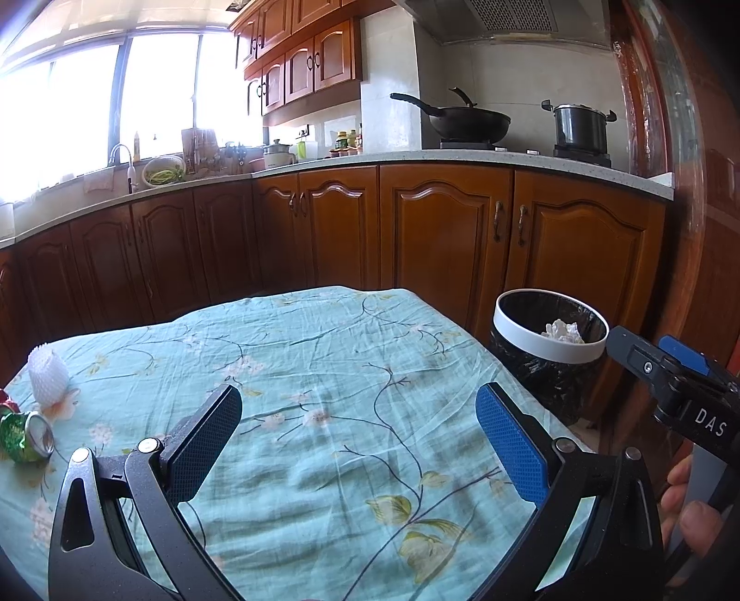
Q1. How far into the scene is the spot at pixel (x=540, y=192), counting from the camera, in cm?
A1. 58.4

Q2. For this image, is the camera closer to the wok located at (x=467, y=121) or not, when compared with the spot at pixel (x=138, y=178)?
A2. yes

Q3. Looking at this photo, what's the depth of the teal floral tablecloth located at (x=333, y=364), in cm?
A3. 33.3

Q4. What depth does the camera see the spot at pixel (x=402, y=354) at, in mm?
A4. 347

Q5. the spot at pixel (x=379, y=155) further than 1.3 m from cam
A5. no

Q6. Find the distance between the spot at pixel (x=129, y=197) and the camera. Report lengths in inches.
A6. 38.7

